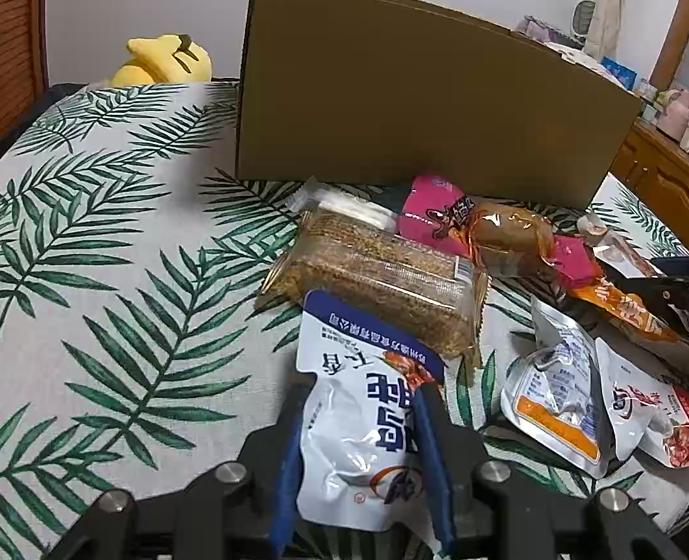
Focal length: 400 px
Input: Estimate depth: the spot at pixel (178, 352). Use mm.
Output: 144 mm.
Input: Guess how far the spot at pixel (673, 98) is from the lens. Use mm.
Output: 1126 mm.
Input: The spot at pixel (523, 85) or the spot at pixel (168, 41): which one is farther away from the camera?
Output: The spot at pixel (168, 41).
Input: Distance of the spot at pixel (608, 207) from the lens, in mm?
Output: 346 mm.
